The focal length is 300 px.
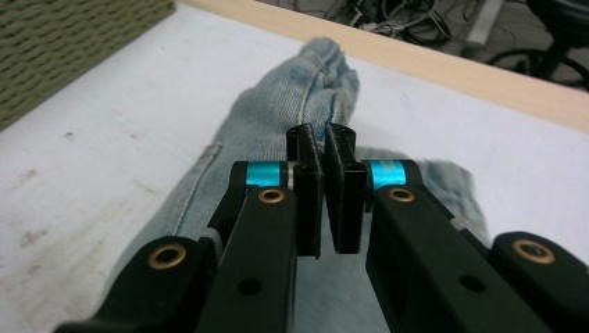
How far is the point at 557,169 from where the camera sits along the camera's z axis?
0.239m

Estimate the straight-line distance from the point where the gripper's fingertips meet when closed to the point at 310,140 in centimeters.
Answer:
1.6

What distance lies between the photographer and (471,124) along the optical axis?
0.272 m

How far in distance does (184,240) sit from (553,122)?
33.2 centimetres

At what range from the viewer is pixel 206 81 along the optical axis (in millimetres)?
343

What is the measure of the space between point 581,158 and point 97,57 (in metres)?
0.516

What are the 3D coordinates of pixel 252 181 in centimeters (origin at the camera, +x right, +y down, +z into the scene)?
(-1.3, 0.5, 9.3)

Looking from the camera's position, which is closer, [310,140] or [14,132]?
[310,140]

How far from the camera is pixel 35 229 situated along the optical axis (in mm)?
255

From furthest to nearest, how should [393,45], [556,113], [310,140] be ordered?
[393,45], [556,113], [310,140]

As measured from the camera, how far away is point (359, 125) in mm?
284

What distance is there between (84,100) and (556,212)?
467mm

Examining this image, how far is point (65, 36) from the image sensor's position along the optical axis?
1.119ft

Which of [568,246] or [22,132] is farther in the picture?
[22,132]

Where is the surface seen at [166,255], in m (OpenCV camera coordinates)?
(-0.026, 0.018, 0.061)

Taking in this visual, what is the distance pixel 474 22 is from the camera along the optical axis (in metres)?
1.378

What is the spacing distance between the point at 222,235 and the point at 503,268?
0.062 meters

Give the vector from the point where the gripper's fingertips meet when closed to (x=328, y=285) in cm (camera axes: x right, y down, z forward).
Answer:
(1.5, 7.4, 9.2)

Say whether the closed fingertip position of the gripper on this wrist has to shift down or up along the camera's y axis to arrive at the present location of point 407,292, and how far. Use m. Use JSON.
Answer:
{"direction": "down", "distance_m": 0.019}

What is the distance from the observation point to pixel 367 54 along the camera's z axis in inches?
13.76

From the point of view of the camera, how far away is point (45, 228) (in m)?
0.255

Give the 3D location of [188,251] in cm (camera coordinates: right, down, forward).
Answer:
(-2.1, 1.7, 6.0)

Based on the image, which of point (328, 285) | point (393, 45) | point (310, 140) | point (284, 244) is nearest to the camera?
point (284, 244)

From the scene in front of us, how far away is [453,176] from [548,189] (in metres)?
0.072

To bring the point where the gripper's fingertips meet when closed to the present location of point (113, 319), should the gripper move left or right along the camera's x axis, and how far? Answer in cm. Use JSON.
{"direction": "left", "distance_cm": 3.6}

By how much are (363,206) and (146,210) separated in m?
0.220

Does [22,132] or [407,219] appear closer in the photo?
[407,219]
